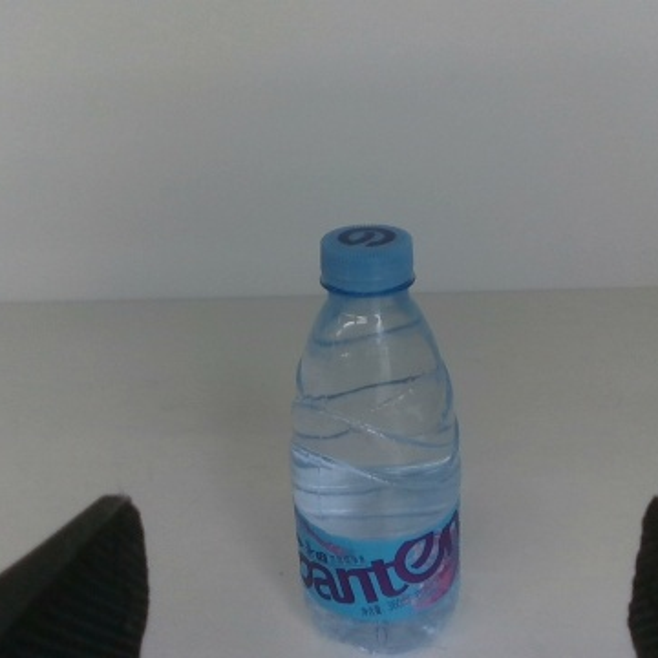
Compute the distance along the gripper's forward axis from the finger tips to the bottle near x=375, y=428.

5.7 in.

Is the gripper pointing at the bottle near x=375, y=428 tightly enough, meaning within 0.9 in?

No.

